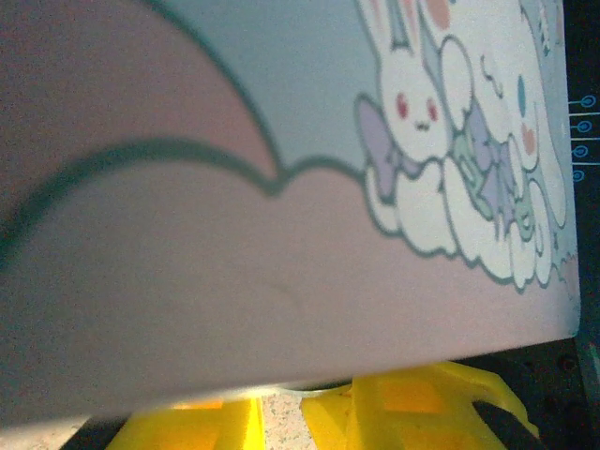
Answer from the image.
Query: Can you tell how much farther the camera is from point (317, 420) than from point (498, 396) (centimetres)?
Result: 5.0
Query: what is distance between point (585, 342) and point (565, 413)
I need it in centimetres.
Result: 2.6
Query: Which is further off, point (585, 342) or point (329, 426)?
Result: point (585, 342)
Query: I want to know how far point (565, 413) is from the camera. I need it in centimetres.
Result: 12.1
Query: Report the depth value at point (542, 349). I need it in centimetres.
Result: 13.3
